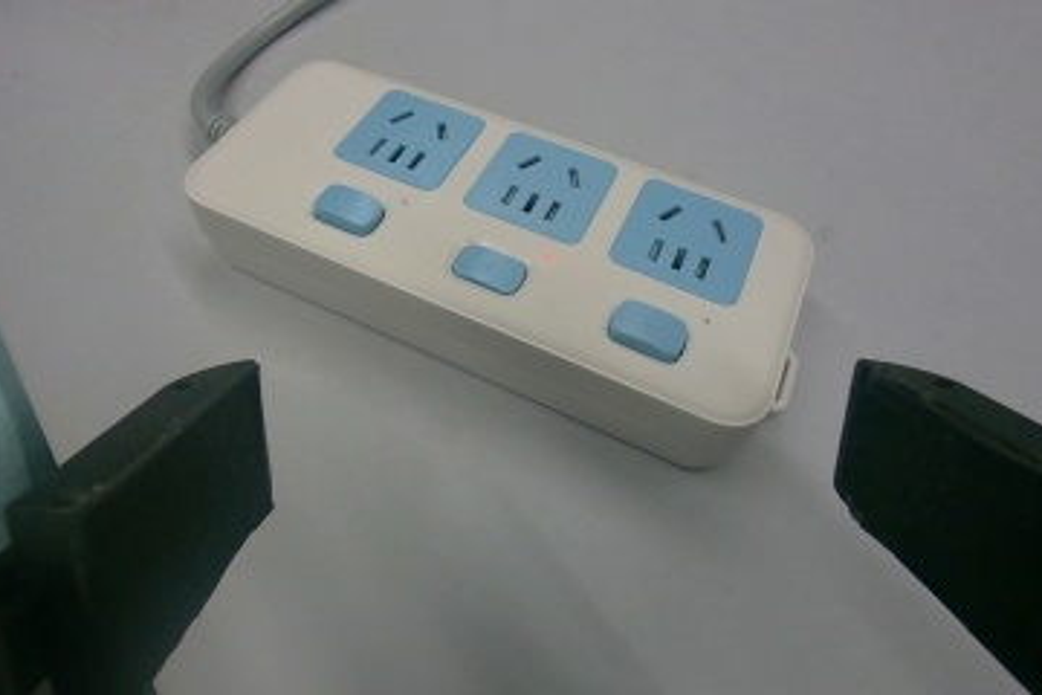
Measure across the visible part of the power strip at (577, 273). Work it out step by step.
Actual size ≈ 21.2 cm
Endpoints: (196, 93), (795, 377)
Size in the image = √((795 - 196)² + (377 - 93)²) = 663 px
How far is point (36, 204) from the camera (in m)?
0.204
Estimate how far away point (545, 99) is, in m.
0.239
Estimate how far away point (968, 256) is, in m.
0.204
